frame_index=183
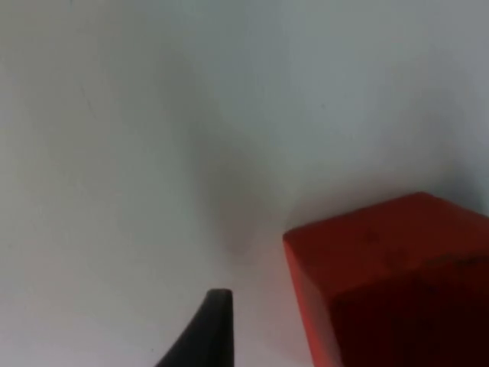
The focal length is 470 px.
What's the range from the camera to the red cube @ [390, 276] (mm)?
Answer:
About 98 mm
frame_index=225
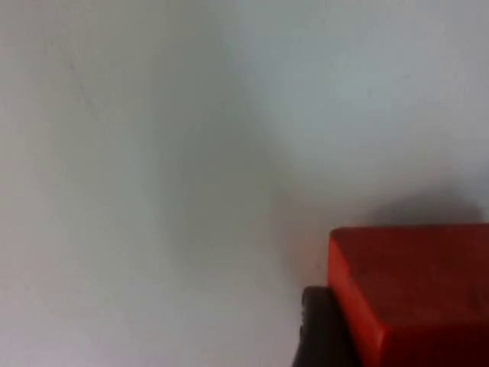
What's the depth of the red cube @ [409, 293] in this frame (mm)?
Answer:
About 85 mm
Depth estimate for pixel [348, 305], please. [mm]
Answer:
About 95 mm
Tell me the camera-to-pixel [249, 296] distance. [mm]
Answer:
About 119 mm
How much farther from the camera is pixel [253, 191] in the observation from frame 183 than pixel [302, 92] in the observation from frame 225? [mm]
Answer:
28 mm
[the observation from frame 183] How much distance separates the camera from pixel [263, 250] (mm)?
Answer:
About 140 mm
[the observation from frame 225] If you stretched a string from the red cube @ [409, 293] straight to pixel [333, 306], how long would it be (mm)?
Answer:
About 22 mm
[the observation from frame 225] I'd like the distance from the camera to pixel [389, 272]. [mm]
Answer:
About 92 mm
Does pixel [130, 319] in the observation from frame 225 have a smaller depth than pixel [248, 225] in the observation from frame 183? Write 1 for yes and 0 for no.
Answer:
1
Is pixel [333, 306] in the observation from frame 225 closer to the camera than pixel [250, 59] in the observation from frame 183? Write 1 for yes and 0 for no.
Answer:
1
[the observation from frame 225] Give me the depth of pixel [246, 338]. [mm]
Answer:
About 122 mm
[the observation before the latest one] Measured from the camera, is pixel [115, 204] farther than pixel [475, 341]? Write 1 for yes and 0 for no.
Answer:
1
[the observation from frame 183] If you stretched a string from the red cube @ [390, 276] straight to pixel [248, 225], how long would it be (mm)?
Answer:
About 50 mm
